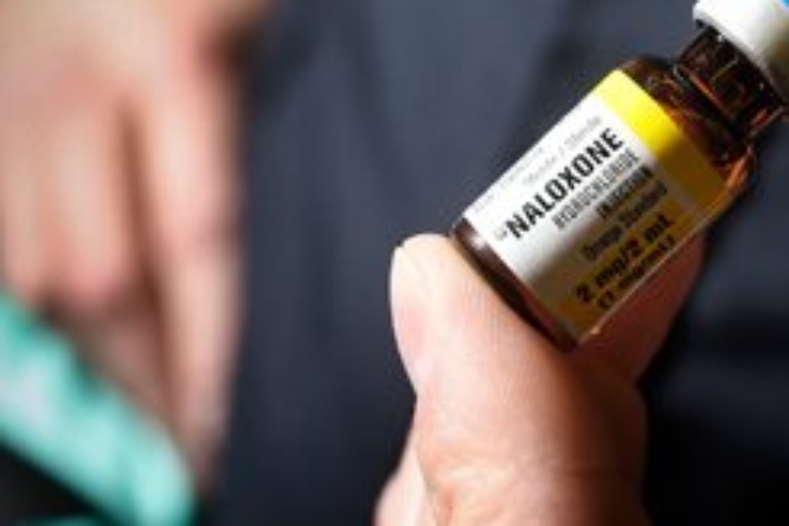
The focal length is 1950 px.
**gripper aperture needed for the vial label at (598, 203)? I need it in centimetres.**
1.9 centimetres

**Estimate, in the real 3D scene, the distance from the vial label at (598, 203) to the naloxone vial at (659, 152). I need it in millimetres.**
7 millimetres

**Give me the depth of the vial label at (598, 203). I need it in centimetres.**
16.5 centimetres

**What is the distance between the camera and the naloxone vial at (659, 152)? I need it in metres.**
0.166 metres

